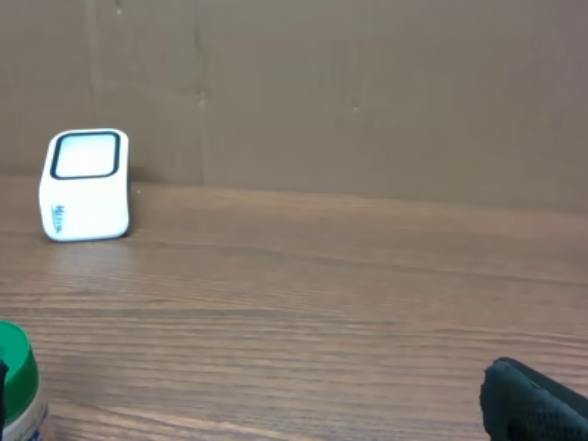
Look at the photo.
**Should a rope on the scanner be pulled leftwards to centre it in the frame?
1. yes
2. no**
2

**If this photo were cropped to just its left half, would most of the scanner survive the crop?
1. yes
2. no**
1

